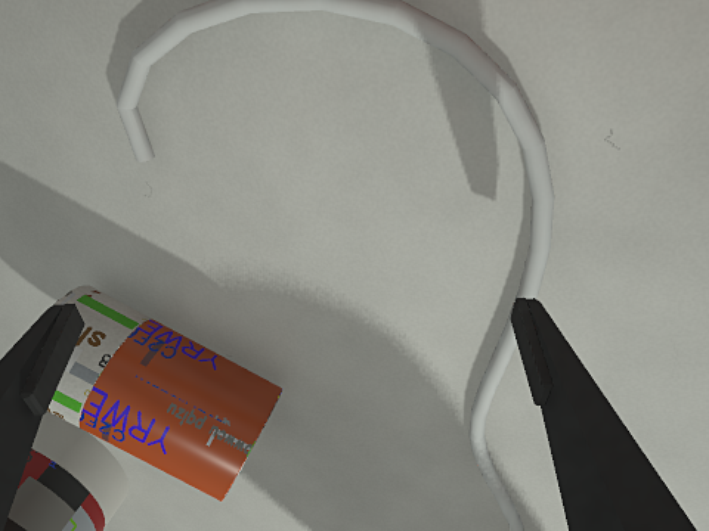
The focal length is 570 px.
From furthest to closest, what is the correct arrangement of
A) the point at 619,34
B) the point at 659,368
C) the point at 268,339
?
1. the point at 268,339
2. the point at 659,368
3. the point at 619,34

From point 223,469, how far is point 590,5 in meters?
0.126

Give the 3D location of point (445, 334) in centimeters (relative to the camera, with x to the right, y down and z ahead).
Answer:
(2.2, 1.7, 13.6)

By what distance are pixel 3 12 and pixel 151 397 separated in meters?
0.091

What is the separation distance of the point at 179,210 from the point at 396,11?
0.237 feet

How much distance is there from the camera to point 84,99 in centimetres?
12.8

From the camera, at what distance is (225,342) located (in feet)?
0.530

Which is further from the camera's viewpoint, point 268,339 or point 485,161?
point 268,339

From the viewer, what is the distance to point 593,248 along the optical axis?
0.112 metres

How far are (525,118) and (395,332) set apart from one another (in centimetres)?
6.3

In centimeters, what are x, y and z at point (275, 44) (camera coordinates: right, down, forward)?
(-1.5, -4.2, 10.7)

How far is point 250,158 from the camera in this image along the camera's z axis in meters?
0.124

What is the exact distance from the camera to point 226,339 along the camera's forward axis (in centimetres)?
16.1

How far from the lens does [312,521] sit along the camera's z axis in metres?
0.205

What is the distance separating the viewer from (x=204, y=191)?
0.434 feet

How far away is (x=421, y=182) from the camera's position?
0.115 m

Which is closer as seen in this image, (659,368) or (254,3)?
(254,3)
